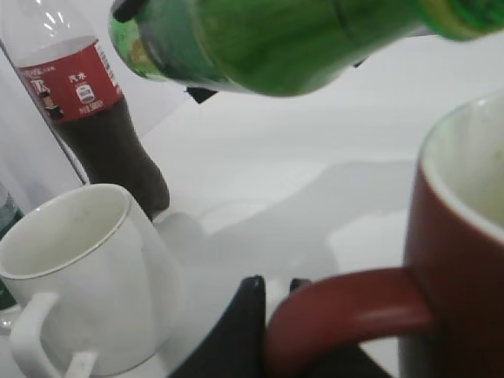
Mirror this picture across its vertical midline: is the white mug now left or right of centre?
right

If the robot was trying to centre the white mug, did its aim overshoot to the right?
yes

